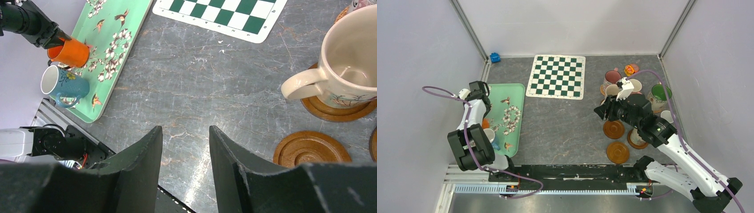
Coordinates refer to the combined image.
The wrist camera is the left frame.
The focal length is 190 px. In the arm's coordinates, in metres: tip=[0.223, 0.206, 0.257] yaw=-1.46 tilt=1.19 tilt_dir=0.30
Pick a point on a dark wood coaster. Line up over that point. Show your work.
Dark wood coaster: at (337, 113)
Spot straight below the gripper: (244, 146)
Error right in the picture ≈ 0.151 m
Error up in the picture ≈ 0.045 m
Picture right, in the arm's axes = (cos(yaw), sin(yaw)) = (cos(-1.46), sin(-1.46)) = (0.111, -0.994)
Picture up, in the arm's axes = (-sin(yaw), cos(yaw)) = (0.994, 0.111)
Move = error right · picture right + error up · picture up = 0.151 · (0.111, -0.994) + 0.045 · (0.994, 0.111) = (0.061, -0.145) m
Target = tip + move = (0.223, 0.206) + (0.061, -0.145) = (0.284, 0.061) m
Length of the move = √(0.061² + (-0.145)²) = 0.157 m
Lined up before the move (within 0.02 m)? 0.157 ≥ 0.02, so no
